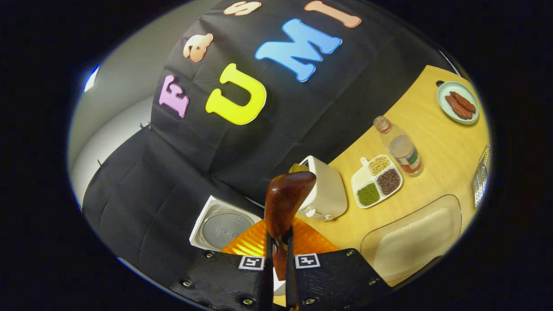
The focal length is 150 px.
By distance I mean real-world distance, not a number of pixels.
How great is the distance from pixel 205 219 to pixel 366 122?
2.797 feet

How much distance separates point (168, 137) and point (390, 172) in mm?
1441

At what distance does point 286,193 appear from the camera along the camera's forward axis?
7.8 centimetres

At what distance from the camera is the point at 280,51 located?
0.50 meters

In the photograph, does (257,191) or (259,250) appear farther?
(257,191)

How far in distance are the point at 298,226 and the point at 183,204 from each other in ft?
3.19

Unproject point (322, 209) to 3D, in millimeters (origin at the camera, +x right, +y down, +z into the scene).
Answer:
(141, 185, 385)

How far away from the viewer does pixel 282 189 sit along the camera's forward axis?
77 mm

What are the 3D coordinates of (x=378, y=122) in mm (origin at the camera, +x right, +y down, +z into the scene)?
(201, -75, 221)

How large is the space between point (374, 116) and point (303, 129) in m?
0.40

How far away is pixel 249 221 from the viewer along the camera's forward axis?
1.401 feet

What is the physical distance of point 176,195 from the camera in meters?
0.77

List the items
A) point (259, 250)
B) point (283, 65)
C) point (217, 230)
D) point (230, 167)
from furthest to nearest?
point (230, 167), point (283, 65), point (217, 230), point (259, 250)

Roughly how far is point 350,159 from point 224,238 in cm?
62.2

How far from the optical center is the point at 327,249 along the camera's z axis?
74mm

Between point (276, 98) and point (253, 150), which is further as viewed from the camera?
point (253, 150)

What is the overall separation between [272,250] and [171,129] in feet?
4.00

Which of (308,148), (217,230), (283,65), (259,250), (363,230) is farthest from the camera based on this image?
(308,148)

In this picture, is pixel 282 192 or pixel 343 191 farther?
pixel 343 191

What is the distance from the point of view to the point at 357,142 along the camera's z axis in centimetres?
58.4

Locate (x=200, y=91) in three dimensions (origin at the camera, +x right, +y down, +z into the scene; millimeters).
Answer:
(-459, -443, 682)

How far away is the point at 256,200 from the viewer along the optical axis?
1055 mm

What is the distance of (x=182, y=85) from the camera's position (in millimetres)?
678
